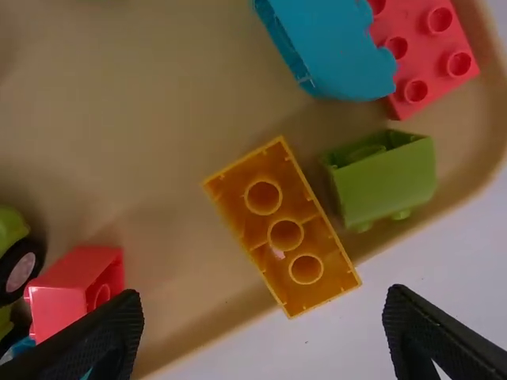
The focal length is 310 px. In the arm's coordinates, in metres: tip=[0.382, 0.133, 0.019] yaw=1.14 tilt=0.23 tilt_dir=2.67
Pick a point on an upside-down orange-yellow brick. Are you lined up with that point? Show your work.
Upside-down orange-yellow brick: at (283, 229)
Spot straight below the gripper: (261, 272)
Offset right in the picture ~ 0.009 m
Offset up in the picture ~ 0.015 m
Picture right, in the arm's axes = (cos(yaw), sin(yaw)) = (cos(1.14), sin(1.14)) = (0.418, 0.909)
Picture up, in the arm's axes = (-sin(yaw), cos(yaw)) = (-0.909, 0.418)
Move = offset right * picture right + offset up * picture up = 0.009 * (0.418, 0.909) + 0.015 * (-0.909, 0.418) = (-0.010, 0.014) m
Target = tip + move = (0.382, 0.133) + (-0.010, 0.014) = (0.372, 0.147) m
Length of the move = sqrt((-0.010)**2 + 0.014**2) = 0.017 m
Lined up (within 0.02 m)? 0.017 < 0.02, so yes
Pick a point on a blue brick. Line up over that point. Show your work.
Blue brick: at (333, 47)
Spot straight below the gripper: (261, 272)
Offset right in the picture ~ 0.020 m
Offset up in the picture ~ 0.075 m
Picture right, in the arm's axes = (cos(yaw), sin(yaw)) = (cos(1.14), sin(1.14)) = (0.418, 0.909)
Picture up, in the arm's axes = (-sin(yaw), cos(yaw)) = (-0.909, 0.418)
Move = offset right * picture right + offset up * picture up = 0.020 * (0.418, 0.909) + 0.075 * (-0.909, 0.418) = (-0.060, 0.050) m
Target = tip + move = (0.382, 0.133) + (-0.060, 0.050) = (0.322, 0.183) m
Length of the move = sqrt((-0.060)**2 + 0.050**2) = 0.078 m
Lined up already (within 0.02 m)? 0.078 >= 0.02, so no
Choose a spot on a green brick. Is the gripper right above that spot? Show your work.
Green brick: at (384, 178)
Spot straight below the gripper: (261, 272)
Offset right in the picture ~ 0.040 m
Offset up in the picture ~ 0.036 m
Picture right, in the arm's axes = (cos(yaw), sin(yaw)) = (cos(1.14), sin(1.14)) = (0.418, 0.909)
Picture up, in the arm's axes = (-sin(yaw), cos(yaw)) = (-0.909, 0.418)
Move = offset right * picture right + offset up * picture up = 0.040 * (0.418, 0.909) + 0.036 * (-0.909, 0.418) = (-0.016, 0.051) m
Target = tip + move = (0.382, 0.133) + (-0.016, 0.051) = (0.366, 0.184) m
Length of the move = sqrt((-0.016)**2 + 0.051**2) = 0.053 m
Lined up (within 0.02 m)? 0.053 >= 0.02, so no
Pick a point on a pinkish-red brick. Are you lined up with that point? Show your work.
Pinkish-red brick: at (78, 286)
Spot straight below the gripper: (261, 272)
Offset right in the picture ~ -0.065 m
Offset up in the picture ~ -0.001 m
Picture right, in the arm's axes = (cos(yaw), sin(yaw)) = (cos(1.14), sin(1.14)) = (0.418, 0.909)
Picture up, in the arm's axes = (-sin(yaw), cos(yaw)) = (-0.909, 0.418)
Move = offset right * picture right + offset up * picture up = -0.065 * (0.418, 0.909) + (-0.001) * (-0.909, 0.418) = (-0.026, -0.060) m
Target = tip + move = (0.382, 0.133) + (-0.026, -0.060) = (0.356, 0.073) m
Length of the move = sqrt((-0.026)**2 + (-0.060)**2) = 0.065 m
Lined up (within 0.02 m)? 0.065 >= 0.02, so no
